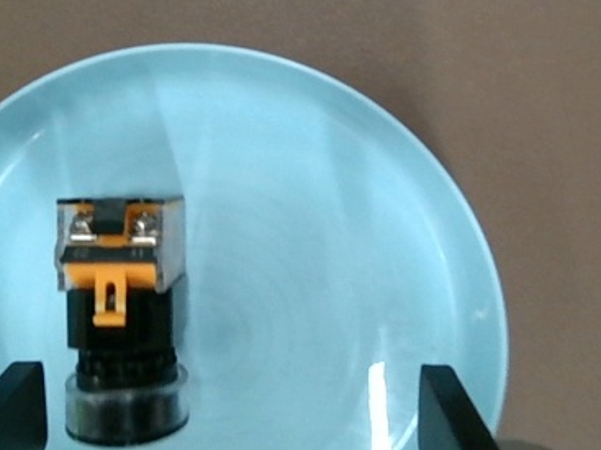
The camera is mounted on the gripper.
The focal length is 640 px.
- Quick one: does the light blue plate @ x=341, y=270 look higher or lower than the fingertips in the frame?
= higher
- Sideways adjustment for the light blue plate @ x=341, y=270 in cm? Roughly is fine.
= right by 3
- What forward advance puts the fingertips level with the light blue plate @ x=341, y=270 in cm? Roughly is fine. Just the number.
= 3
